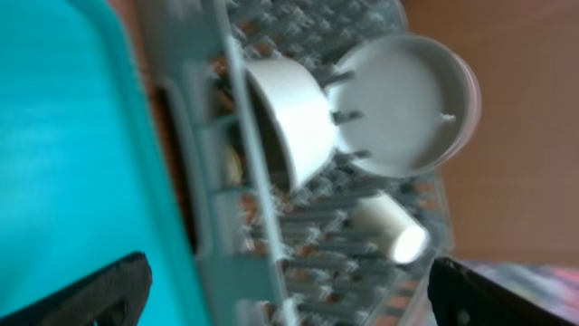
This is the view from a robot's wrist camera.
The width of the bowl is 0.06 metres.
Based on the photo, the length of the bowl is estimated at 0.10 metres.
